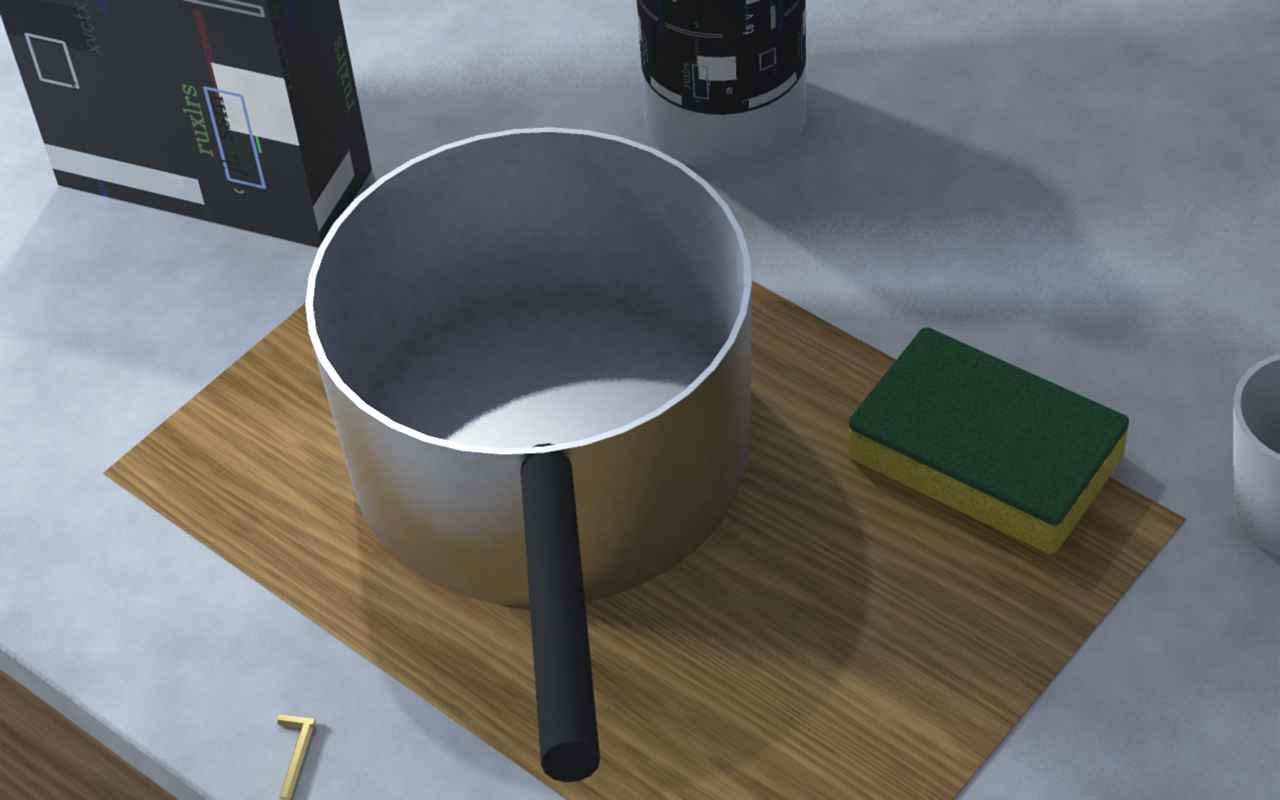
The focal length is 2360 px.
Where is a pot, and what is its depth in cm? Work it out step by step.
Location: (528, 351)
Opposite edges: (360, 505), (750, 395)
Apparent size = √((750 - 360)² + (505 - 395)²) = 405 px
True size ≈ 18.8 cm
Distance = focal length × true size / apparent size = 2360 × 18.8 / 405 = 109.6 cm
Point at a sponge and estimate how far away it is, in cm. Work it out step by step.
Location: (988, 439)
Opposite edges: (877, 384), (1099, 490)
Apparent size = √((1099 - 877)² + (490 - 384)²) = 246 px
True size ≈ 11.5 cm
Distance = focal length × true size / apparent size = 2360 × 11.5 / 246 = 110.3 cm
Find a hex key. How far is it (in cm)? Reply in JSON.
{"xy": [297, 752], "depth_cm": 103.3}
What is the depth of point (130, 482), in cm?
114.3
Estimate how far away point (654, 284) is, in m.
1.17
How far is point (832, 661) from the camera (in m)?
1.05
